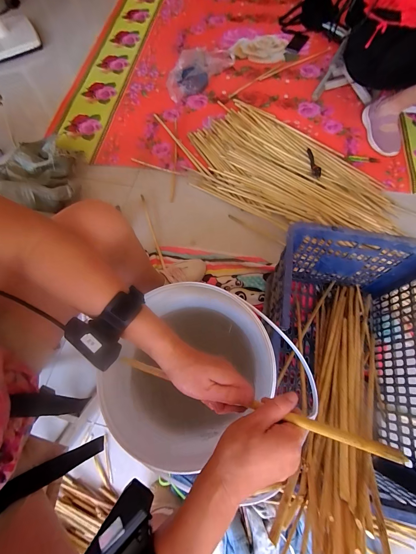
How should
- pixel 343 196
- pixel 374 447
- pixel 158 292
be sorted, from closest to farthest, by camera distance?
pixel 374 447 → pixel 158 292 → pixel 343 196

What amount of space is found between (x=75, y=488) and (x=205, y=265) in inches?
27.09

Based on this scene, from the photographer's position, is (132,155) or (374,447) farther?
(132,155)

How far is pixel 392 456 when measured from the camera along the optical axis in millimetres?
213

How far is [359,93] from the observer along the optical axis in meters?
1.111

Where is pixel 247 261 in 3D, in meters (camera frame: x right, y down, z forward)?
(0.134, -0.054, 0.838)

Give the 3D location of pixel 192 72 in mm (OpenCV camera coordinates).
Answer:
(-73, -953, 1155)

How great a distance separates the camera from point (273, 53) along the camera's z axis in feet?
4.317

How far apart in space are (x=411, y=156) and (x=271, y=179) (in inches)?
22.42

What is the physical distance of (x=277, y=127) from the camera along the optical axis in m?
1.042

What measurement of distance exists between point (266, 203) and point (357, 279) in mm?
399

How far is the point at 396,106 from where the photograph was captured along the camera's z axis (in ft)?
3.082

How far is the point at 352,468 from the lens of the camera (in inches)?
13.67

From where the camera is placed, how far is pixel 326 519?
1.033 feet

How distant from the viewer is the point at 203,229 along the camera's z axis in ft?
2.971

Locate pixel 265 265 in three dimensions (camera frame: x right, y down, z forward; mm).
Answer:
(191, -39, 825)

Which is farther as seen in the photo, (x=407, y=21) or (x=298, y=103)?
(x=298, y=103)

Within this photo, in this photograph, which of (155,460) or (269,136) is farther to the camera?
(269,136)

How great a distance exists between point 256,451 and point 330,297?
634 millimetres

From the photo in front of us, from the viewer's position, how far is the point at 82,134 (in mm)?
1119

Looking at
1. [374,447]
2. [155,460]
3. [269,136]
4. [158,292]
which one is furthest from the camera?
[269,136]

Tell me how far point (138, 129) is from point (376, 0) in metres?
0.926

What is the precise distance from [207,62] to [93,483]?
5.520 ft
